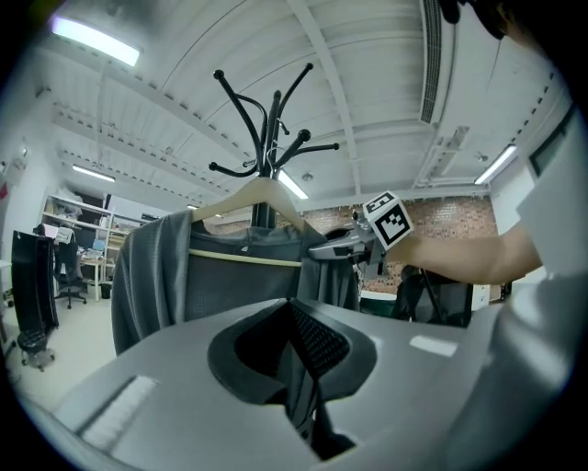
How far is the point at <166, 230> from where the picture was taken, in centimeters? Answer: The depth is 16.4 centimeters.
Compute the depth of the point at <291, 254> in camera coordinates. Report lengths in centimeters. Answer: The depth is 25.5 centimeters.
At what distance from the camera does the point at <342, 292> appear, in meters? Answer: Looks like 0.271 meters.
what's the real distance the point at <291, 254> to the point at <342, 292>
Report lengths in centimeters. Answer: roughly 13.8 centimeters
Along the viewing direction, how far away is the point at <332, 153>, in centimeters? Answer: That's 206.7 centimeters.
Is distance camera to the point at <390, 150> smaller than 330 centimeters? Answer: yes
